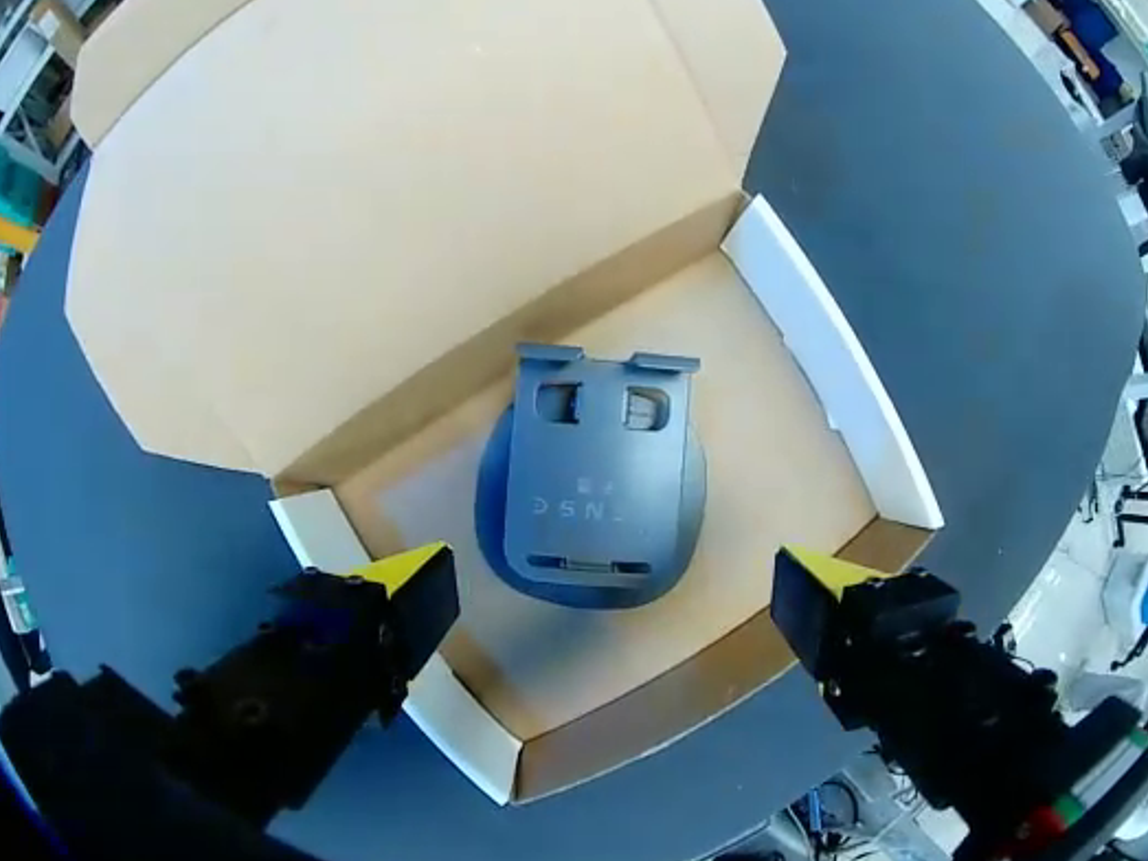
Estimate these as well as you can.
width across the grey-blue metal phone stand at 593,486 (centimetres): 8.3
